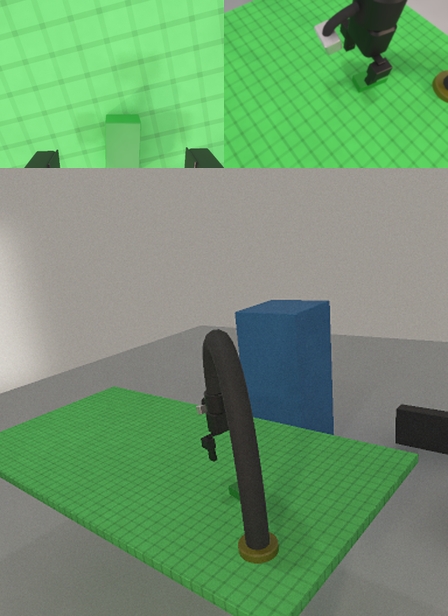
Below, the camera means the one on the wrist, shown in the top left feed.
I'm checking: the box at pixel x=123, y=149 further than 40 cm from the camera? No
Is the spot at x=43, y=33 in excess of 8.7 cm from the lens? Yes
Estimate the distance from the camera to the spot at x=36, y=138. 23.4 cm
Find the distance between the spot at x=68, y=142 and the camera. 23.5 cm
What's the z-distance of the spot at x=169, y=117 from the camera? 22.6 cm
